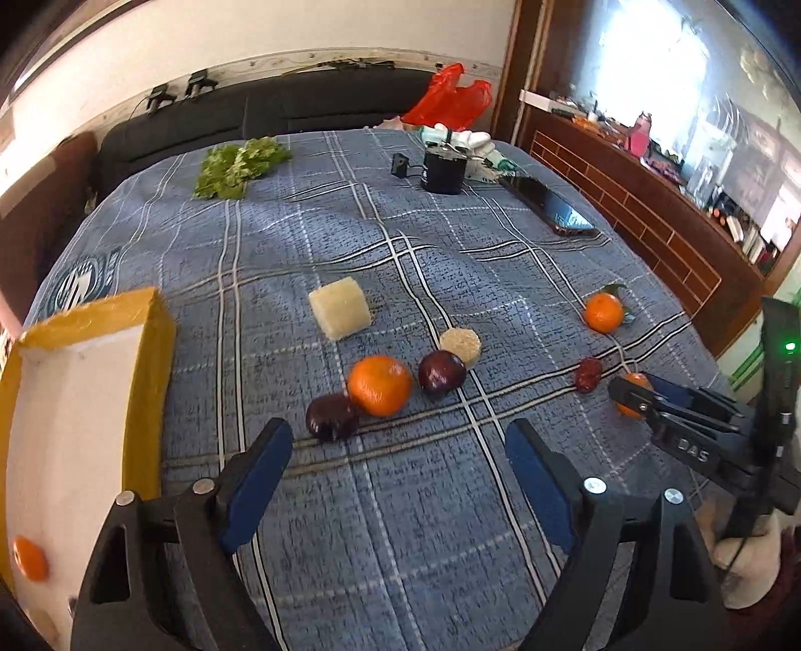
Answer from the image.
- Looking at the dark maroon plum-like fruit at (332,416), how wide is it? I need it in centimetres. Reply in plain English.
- A grasp on the dark maroon plum-like fruit at (332,416) requires a jaw opening of about 2.9 cm.
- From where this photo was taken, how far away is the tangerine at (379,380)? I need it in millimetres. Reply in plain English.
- The range from the camera to the tangerine at (379,380) is 165 mm.
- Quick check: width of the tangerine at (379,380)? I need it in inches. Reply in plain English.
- Measured across, the tangerine at (379,380) comes to 1.4 in.
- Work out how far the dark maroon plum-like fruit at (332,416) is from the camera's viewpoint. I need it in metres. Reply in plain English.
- From the lens, the dark maroon plum-like fruit at (332,416) is about 0.157 m away.
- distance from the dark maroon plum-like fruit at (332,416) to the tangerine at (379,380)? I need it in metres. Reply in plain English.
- From the dark maroon plum-like fruit at (332,416) to the tangerine at (379,380) it is 0.032 m.
